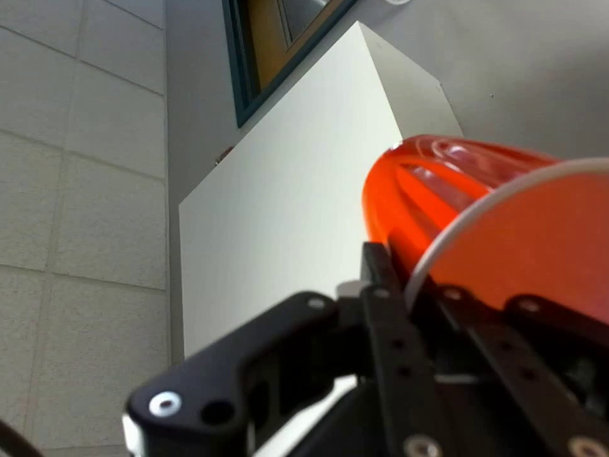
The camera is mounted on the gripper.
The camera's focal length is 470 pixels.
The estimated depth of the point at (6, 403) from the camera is 115.3 cm.
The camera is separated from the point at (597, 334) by 10.9 cm.
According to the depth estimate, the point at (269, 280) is 97.3 cm from the camera.
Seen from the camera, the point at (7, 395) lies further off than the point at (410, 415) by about 108.7 cm.
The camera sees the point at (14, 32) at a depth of 179.3 cm.
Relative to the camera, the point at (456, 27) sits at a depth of 111.7 cm.
